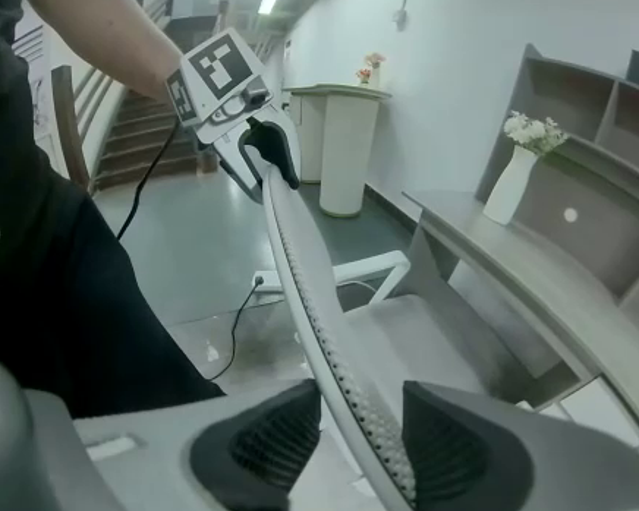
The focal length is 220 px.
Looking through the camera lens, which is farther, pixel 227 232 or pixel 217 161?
pixel 217 161

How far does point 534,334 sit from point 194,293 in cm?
143.4

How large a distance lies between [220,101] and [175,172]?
2568 mm

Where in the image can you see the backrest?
(309, 296)

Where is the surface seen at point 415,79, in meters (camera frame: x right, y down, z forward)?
(0.533, -1.093, 1.080)

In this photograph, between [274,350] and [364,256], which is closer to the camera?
[274,350]

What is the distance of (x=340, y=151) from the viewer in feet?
4.170

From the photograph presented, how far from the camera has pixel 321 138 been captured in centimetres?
177.0

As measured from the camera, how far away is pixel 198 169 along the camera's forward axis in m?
2.128

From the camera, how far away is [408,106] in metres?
1.193

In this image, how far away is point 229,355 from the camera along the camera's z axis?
72.6cm

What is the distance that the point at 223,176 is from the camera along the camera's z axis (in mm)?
2071

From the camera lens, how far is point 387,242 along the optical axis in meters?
1.255

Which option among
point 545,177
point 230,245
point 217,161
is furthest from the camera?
point 217,161

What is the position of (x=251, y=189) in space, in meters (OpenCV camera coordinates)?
(-0.085, -0.082, 0.272)

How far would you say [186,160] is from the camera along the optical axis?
2.163 metres

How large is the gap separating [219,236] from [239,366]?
787 mm

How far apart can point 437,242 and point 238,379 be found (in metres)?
0.880
